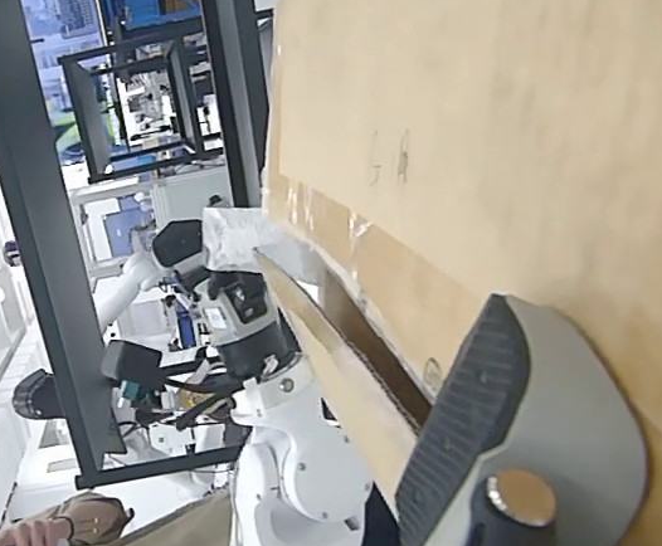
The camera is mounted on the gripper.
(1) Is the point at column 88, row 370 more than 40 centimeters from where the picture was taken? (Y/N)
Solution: Y
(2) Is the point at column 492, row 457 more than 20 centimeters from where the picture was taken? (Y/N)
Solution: N
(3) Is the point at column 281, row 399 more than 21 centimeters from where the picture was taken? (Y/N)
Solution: Y
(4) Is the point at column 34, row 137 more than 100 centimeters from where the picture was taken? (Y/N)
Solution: N
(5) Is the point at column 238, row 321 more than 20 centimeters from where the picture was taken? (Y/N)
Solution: Y
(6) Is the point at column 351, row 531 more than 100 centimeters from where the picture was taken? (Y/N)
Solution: N
